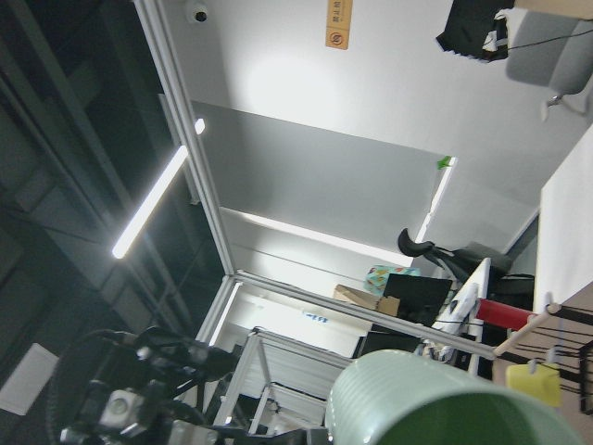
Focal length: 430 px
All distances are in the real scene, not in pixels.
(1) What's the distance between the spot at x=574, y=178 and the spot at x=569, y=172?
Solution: about 4.2cm
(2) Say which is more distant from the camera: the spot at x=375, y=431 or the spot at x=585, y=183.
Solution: the spot at x=585, y=183
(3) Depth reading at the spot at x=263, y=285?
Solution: about 149.2cm
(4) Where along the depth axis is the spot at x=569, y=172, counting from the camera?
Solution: about 109.2cm
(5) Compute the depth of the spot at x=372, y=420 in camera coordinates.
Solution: about 19.7cm
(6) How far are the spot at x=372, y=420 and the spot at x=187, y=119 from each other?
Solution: about 98.3cm
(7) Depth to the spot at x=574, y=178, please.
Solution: about 105.5cm
